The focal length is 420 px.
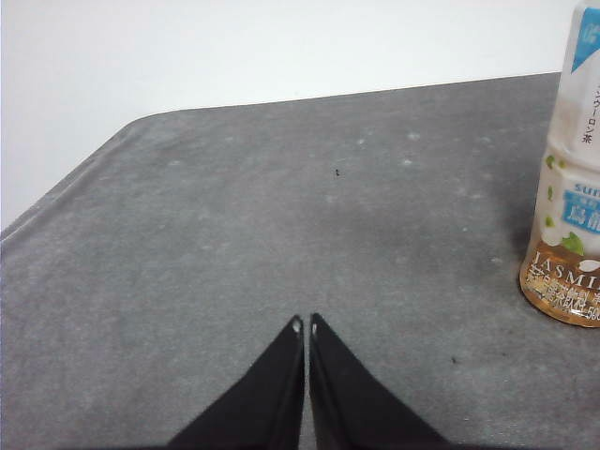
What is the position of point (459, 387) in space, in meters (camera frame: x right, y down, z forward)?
(0.082, 0.087, 0.230)

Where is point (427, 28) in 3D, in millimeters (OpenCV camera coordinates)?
(170, -280, 607)

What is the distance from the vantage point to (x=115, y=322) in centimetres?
30.6

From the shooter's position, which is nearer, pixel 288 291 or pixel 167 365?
pixel 167 365

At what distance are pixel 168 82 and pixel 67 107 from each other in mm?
183

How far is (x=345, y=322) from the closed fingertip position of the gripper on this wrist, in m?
0.161

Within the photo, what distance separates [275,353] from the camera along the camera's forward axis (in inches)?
3.82

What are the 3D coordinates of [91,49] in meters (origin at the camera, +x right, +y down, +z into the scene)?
(-0.329, -0.269, 0.652)

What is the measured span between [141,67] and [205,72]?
3.97 inches

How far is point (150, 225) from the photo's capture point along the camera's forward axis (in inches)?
16.30

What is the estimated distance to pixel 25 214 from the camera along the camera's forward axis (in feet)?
1.533

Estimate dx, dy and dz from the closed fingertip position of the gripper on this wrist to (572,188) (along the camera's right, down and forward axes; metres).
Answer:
(0.120, -0.046, 0.072)

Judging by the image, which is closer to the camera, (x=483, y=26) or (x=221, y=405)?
(x=221, y=405)

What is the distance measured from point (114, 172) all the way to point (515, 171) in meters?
0.460

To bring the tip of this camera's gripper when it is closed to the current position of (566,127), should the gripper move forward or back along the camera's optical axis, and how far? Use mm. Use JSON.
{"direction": "forward", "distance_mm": 64}

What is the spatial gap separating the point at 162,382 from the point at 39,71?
637 mm

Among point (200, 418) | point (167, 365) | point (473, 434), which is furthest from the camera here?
point (167, 365)

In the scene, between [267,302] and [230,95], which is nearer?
[267,302]

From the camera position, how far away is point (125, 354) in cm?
27.9

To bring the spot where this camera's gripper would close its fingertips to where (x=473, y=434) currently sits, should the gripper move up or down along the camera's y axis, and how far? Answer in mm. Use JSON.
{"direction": "down", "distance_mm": 72}

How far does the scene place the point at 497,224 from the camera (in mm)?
347

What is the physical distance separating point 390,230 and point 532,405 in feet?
0.565

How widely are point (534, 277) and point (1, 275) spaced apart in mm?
419

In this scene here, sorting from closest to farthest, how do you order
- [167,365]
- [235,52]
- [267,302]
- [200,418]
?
[200,418], [167,365], [267,302], [235,52]

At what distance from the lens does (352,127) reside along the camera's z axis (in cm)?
56.6

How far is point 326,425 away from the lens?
9.3 centimetres

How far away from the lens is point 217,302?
1.017 feet
